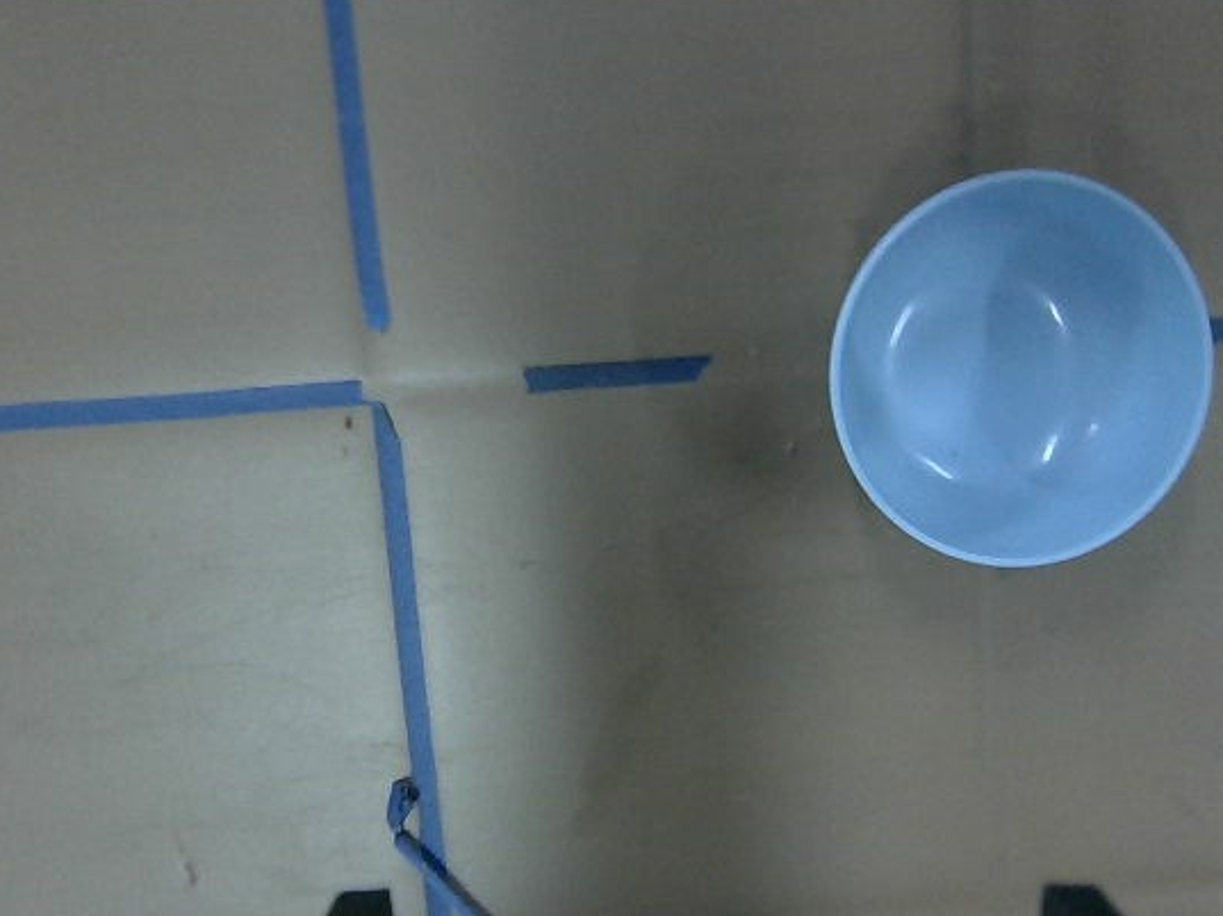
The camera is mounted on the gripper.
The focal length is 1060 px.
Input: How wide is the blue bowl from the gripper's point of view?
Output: 13.0 centimetres
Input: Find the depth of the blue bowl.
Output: 40.8 centimetres
